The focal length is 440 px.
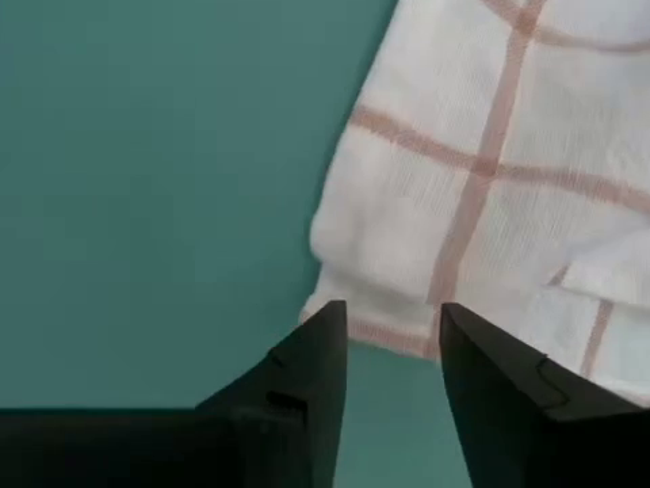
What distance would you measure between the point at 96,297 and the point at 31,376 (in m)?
0.03

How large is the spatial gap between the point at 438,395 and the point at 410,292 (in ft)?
0.16

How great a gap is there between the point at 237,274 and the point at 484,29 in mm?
118

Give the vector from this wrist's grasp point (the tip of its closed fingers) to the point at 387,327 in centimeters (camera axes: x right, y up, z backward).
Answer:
(0.6, -1.1, -4.7)

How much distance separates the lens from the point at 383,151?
14.6 centimetres

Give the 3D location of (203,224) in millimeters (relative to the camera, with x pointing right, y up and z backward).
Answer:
(-40, 6, -147)

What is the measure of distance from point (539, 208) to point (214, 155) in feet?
0.37

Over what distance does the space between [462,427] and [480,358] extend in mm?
21

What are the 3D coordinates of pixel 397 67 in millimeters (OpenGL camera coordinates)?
(24, 58, -144)

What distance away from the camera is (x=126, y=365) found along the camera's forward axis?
147mm

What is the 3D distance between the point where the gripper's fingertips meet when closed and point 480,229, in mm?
60

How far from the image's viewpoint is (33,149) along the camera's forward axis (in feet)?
0.45

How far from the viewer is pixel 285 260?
15.3 centimetres

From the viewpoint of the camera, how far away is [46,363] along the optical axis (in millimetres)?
143

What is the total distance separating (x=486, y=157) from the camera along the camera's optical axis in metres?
0.15

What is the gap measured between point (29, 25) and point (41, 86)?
17 millimetres

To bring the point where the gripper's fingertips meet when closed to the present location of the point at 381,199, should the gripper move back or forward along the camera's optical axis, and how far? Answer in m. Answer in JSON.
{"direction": "forward", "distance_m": 0.038}

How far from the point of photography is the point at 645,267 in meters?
0.16

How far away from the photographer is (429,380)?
0.17m

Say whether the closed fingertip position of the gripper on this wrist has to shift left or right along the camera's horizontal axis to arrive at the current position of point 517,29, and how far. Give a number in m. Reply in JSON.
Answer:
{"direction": "right", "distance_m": 0.050}

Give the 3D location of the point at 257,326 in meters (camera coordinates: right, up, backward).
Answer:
(-0.023, -0.028, -0.153)

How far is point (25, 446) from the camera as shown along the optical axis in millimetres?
37
